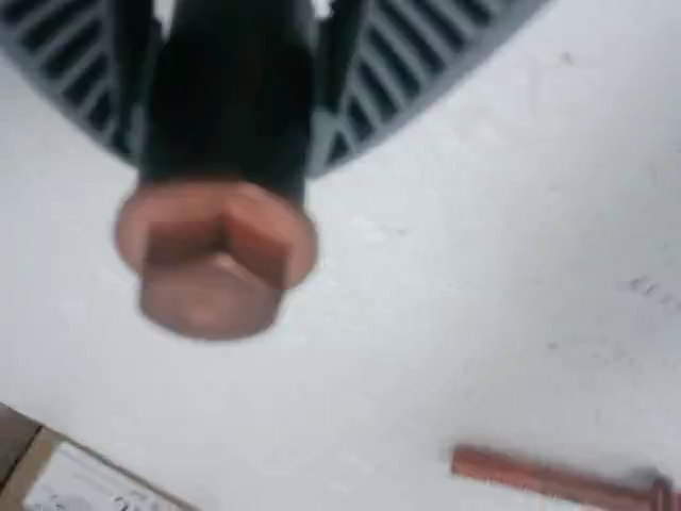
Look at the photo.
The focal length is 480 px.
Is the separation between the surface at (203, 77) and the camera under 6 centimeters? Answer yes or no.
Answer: No
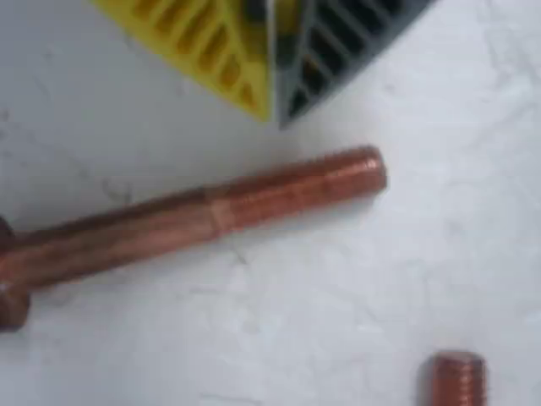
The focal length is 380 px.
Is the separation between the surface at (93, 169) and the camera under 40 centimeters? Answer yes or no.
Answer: Yes
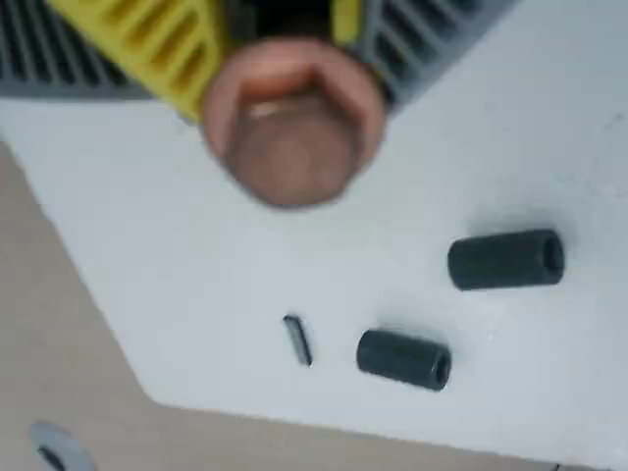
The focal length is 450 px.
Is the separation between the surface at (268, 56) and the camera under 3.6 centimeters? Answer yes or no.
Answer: No
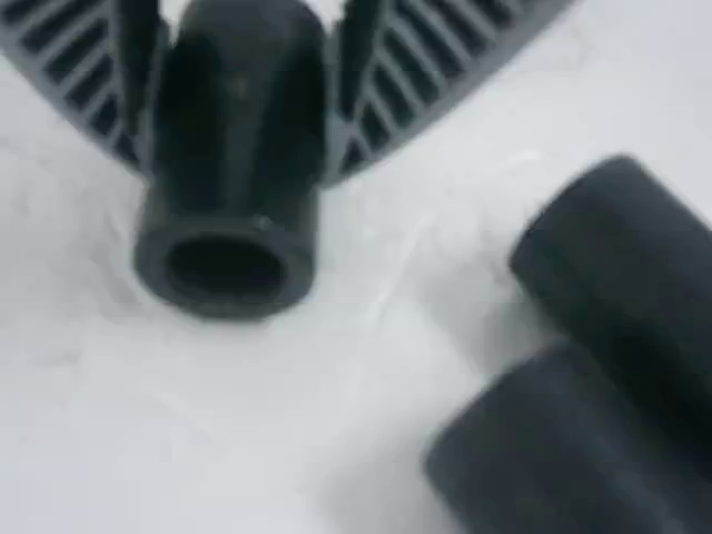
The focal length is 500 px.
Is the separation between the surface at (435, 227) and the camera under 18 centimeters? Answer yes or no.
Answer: Yes
